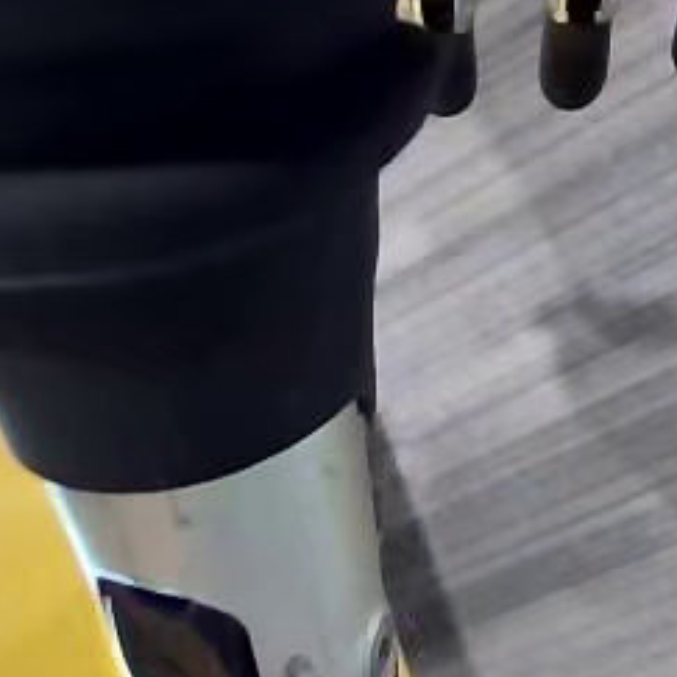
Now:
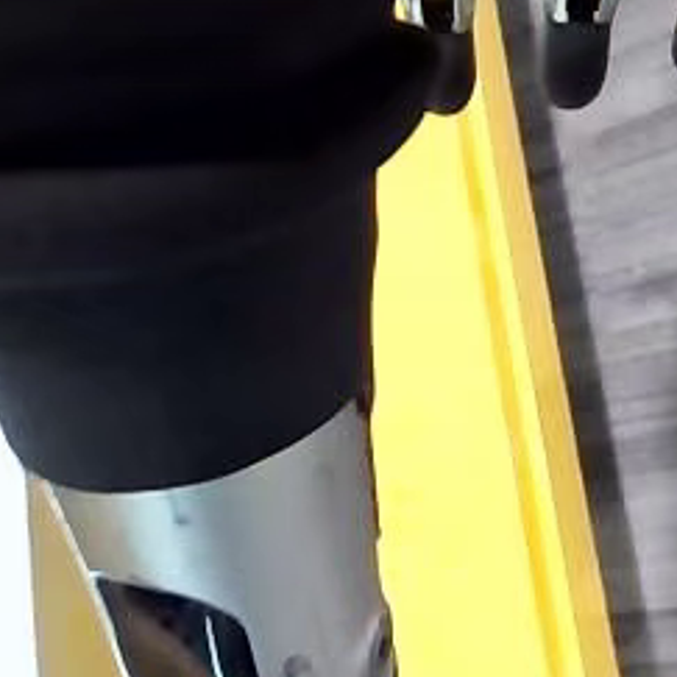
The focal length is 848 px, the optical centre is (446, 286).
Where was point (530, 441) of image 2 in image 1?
hidden
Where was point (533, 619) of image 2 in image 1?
out of view
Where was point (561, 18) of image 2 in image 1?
on the gripper
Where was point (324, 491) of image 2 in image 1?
on the gripper
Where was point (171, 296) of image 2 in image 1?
on the gripper
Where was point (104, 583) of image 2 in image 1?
on the gripper
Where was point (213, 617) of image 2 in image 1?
on the gripper
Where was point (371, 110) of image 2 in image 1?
on the gripper
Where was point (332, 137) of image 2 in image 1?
on the gripper
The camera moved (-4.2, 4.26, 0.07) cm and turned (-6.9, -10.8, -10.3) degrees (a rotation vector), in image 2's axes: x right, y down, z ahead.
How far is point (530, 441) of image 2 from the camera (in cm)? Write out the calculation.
Same point in image 1: hidden, so can't triangulate
Depth by eye ≈ 48.1 cm
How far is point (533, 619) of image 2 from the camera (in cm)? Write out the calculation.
Same point in image 1: out of view, so can't triangulate
Depth by eye ≈ 46.7 cm
